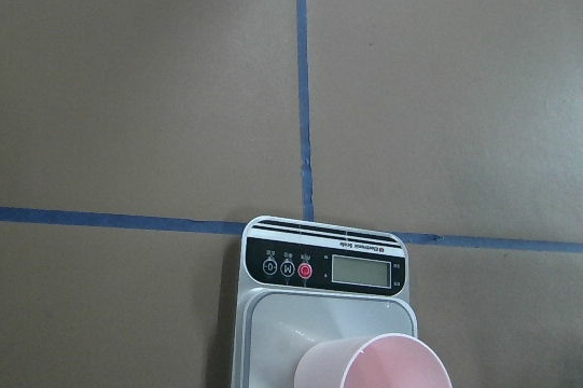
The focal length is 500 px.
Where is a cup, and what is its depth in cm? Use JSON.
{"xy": [387, 375], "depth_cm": 33.6}
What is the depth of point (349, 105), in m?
0.464
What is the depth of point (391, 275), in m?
0.414
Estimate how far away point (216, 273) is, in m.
0.388
